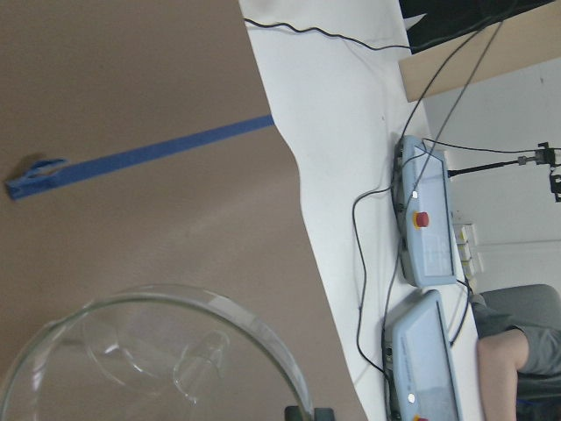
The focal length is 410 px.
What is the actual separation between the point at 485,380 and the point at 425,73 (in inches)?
30.42

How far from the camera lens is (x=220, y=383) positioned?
0.785 ft

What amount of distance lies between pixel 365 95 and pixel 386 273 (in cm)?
32.3

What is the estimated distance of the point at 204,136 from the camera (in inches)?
12.14

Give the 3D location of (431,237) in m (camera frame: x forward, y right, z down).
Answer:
(0.815, 0.301, 0.049)

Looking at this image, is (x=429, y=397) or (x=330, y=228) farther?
(x=429, y=397)

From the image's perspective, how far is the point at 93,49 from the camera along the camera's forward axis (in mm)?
249

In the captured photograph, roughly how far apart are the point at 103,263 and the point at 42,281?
0.034 m

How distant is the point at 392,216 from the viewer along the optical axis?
2.506 feet

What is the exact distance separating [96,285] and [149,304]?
32 mm

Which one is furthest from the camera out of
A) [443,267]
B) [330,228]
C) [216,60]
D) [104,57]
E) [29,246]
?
[443,267]

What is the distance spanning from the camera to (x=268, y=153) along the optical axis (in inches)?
14.17

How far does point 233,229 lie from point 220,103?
101mm

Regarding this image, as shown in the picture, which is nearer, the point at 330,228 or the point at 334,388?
the point at 334,388

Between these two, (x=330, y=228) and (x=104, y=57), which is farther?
(x=330, y=228)

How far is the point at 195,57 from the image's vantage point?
310 mm

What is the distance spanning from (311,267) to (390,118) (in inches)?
20.41

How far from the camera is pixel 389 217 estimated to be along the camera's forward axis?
757mm

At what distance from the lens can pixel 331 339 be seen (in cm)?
40.0

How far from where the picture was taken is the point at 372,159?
73.2 cm

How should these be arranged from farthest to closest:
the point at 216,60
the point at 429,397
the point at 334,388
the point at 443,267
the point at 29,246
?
the point at 443,267, the point at 429,397, the point at 334,388, the point at 216,60, the point at 29,246

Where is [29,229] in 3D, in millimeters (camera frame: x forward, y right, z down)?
(212, -131, 9)

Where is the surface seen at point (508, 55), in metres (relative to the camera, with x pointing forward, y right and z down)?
(0.747, 0.419, -0.289)
